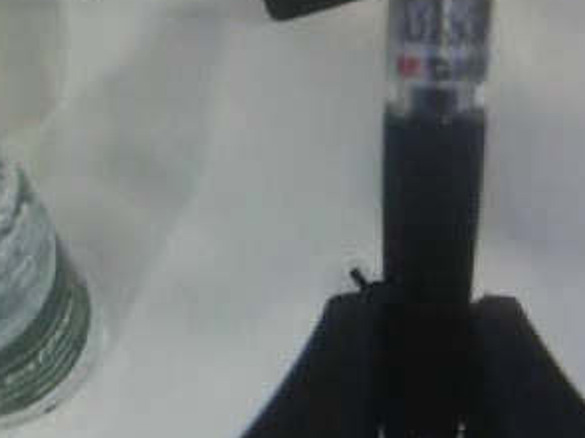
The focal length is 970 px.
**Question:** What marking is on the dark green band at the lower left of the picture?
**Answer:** pale lettering

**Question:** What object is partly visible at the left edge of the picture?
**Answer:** a clear bottle

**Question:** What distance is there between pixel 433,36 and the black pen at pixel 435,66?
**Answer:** 0.003 m

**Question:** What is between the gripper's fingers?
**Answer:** a dark pen-like cylinder

